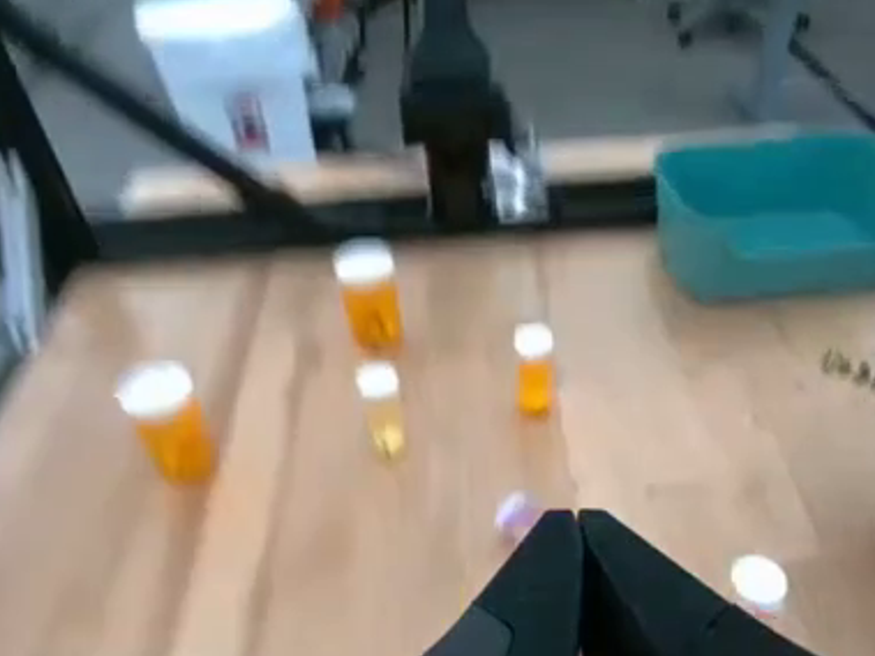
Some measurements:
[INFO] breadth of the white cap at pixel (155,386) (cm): 5
